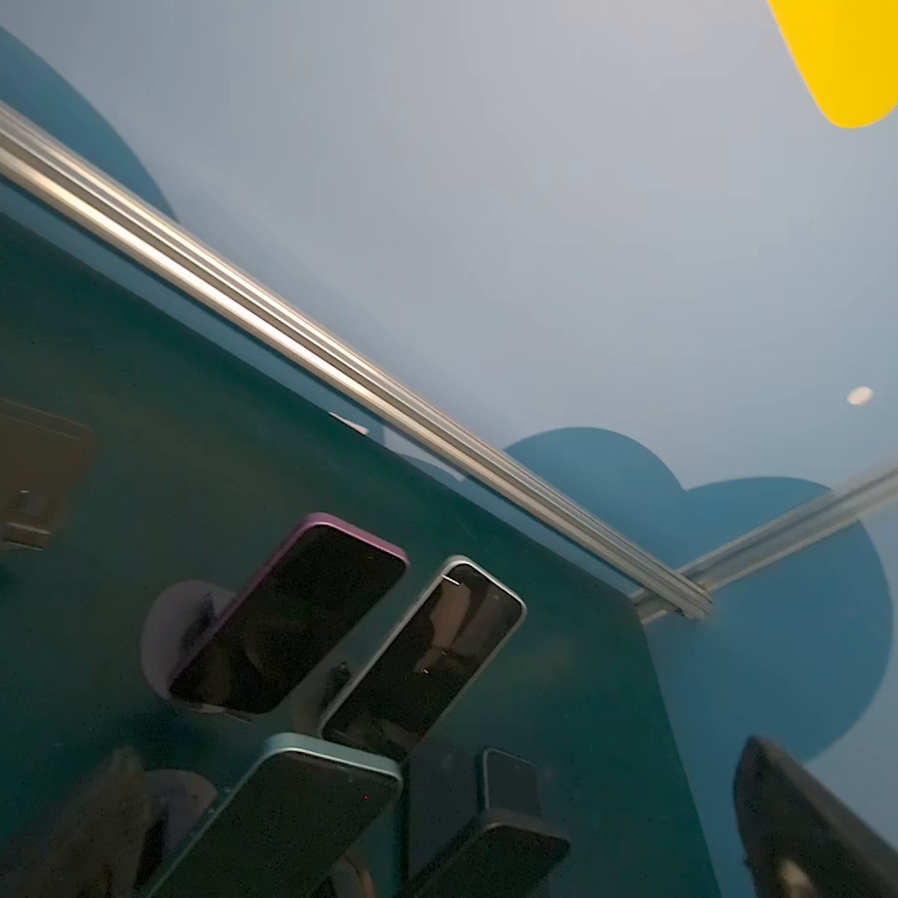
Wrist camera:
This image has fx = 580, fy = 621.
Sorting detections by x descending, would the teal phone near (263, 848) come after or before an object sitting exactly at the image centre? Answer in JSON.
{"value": "after"}
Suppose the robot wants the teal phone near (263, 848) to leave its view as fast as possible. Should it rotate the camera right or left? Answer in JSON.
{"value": "right"}
